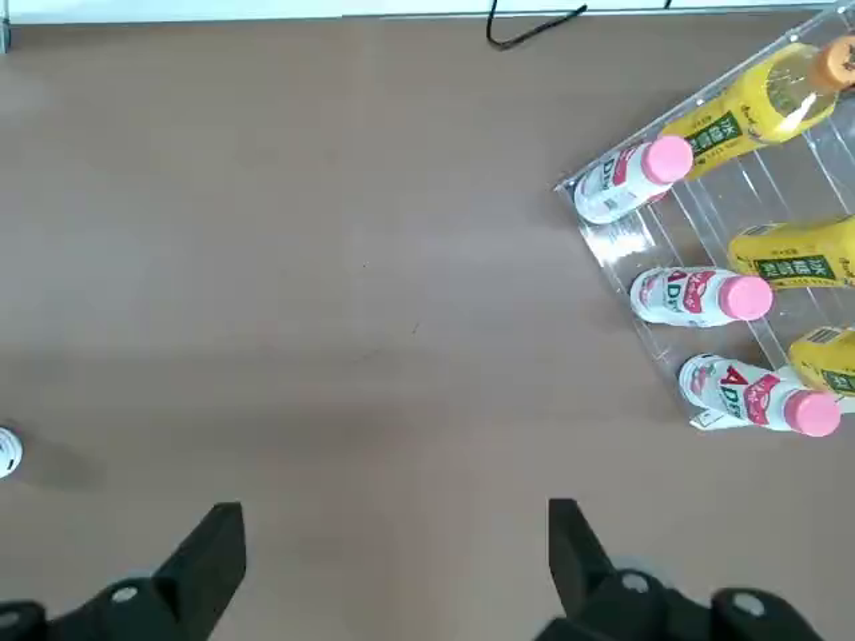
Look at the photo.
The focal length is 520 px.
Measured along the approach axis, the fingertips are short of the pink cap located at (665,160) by 30 centimeters.
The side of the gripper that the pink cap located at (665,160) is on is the right.
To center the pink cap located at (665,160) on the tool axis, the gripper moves 21 centimeters to the right and 16 centimeters up.
